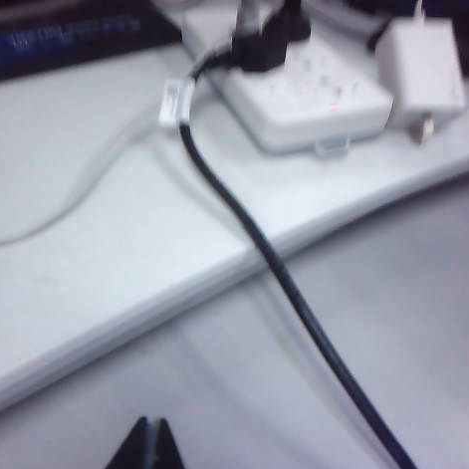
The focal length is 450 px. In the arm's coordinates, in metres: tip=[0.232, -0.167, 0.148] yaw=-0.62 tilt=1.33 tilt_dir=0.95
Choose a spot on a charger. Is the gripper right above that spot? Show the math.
Charger: pixel (417, 54)
Going straight down, the gripper lands: below the picture
Error right in the picture ~ 0.154 m
Error up in the picture ~ 0.266 m
Picture right, in the arm's axes = (cos(yaw), sin(yaw)) = (cos(-0.62), sin(-0.62)) = (0.814, -0.581)
Picture up, in the arm's axes = (-sin(yaw), cos(yaw)) = (0.581, 0.814)
Move = error right * picture right + error up * picture up = 0.154 * (0.814, -0.581) + 0.266 * (0.581, 0.814) = (0.280, 0.127) m
New position = tip + move = (0.232, -0.167) + (0.280, 0.127) = (0.512, -0.040) m
Distance to move = sqrt(0.280**2 + 0.127**2) = 0.307 m
Lined up (within 0.02 m)? 0.307 >= 0.02, so no
